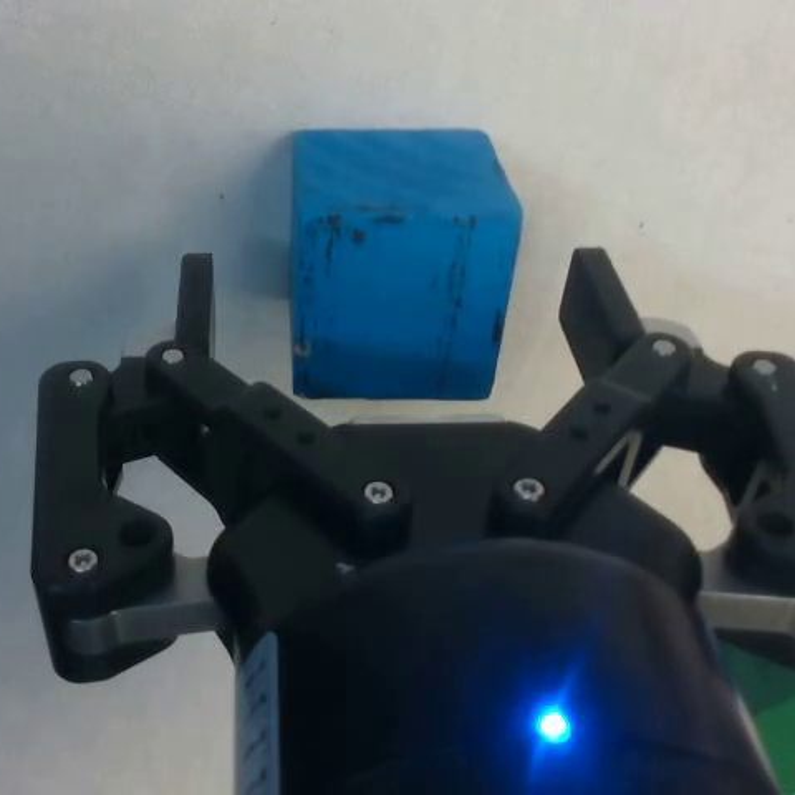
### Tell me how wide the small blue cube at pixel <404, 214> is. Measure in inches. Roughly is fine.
2 inches

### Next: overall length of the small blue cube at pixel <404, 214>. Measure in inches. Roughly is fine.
3 inches

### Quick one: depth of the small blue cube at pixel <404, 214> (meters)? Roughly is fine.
0.22 meters

